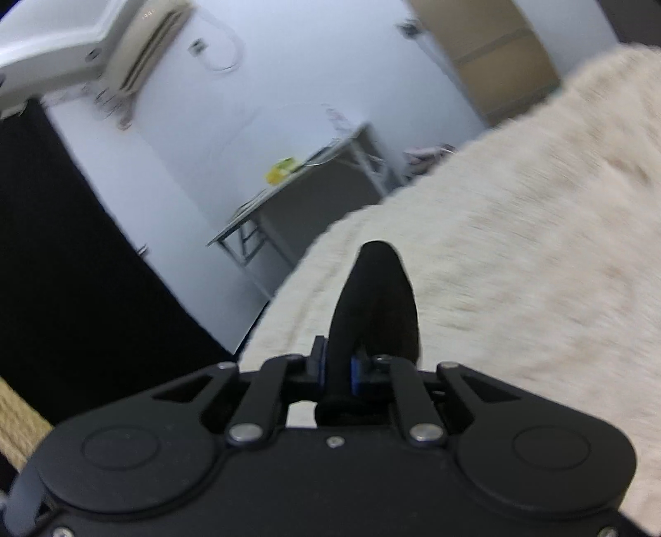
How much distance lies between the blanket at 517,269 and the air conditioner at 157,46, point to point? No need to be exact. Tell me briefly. Straight line: 85 inches.
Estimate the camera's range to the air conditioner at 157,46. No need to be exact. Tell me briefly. Roughly 50 inches from the viewpoint.
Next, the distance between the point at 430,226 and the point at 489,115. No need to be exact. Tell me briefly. Looks like 29 inches.
